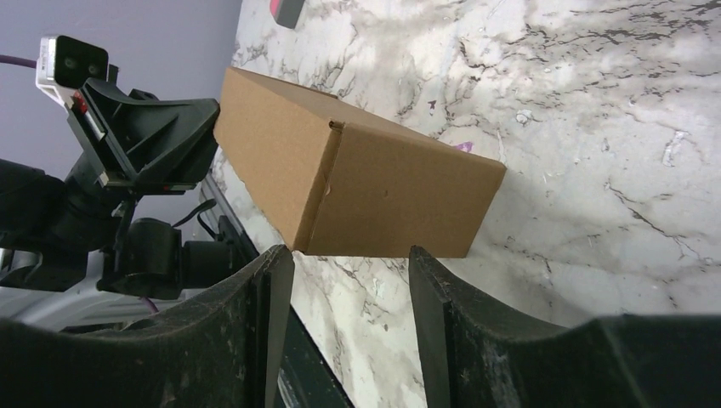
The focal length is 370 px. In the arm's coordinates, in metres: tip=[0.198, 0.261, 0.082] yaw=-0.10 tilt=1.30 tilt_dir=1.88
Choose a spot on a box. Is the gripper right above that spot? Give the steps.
Box: pixel (364, 190)
Going straight down, the gripper lands at: (349, 253)
Error right in the picture ~ 0.016 m
Error up in the picture ~ 0.022 m
Picture right, in the arm's axes = (cos(yaw), sin(yaw)) = (cos(-0.10), sin(-0.10)) = (0.995, -0.100)
Picture up, in the arm's axes = (-sin(yaw), cos(yaw)) = (0.100, 0.995)
Move = error right * picture right + error up * picture up = 0.016 * (0.995, -0.100) + 0.022 * (0.100, 0.995) = (0.018, 0.020) m
Goal = tip + move = (0.198, 0.261) + (0.018, 0.020) = (0.216, 0.281) m
Length of the move = sqrt(0.018**2 + 0.020**2) = 0.027 m
Lined up (within 0.02 m)? 0.027 >= 0.02, so no
